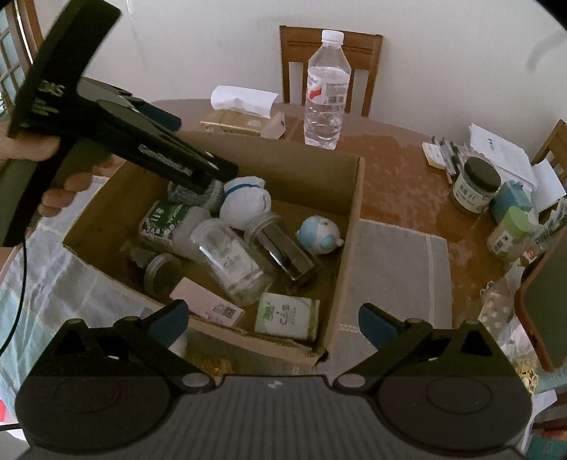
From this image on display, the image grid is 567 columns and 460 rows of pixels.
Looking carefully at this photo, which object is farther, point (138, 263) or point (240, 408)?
point (138, 263)

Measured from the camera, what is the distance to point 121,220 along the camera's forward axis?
0.315 meters

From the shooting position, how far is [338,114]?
39.1 centimetres

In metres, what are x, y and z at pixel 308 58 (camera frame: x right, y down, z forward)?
(0.128, -0.712, 0.835)

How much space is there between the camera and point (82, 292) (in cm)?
30.9

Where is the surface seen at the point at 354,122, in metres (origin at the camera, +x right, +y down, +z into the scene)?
(0.177, -0.268, 0.527)

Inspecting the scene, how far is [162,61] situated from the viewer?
1.031 m

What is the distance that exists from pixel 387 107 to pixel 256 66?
60.2cm

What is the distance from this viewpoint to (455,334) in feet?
0.226

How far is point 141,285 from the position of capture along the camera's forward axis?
0.297m

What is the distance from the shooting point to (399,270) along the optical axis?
312 millimetres

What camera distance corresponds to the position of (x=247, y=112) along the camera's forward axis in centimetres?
43.3

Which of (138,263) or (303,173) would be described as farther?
(303,173)

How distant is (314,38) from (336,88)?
2.243ft

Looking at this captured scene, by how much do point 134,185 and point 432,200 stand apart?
1.529 feet

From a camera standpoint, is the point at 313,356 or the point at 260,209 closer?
the point at 313,356

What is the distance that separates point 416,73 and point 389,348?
1126 millimetres

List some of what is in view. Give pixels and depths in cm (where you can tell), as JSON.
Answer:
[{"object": "white sock roll", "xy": [244, 207], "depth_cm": 31.9}, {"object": "cardboard box", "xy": [349, 219]}, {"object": "phone", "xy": [545, 311]}, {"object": "dark-lidded jar", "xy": [475, 184], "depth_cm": 31.9}, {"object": "grey sock roll", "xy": [212, 196], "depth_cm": 34.2}, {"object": "green packet", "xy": [287, 315], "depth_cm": 26.7}]
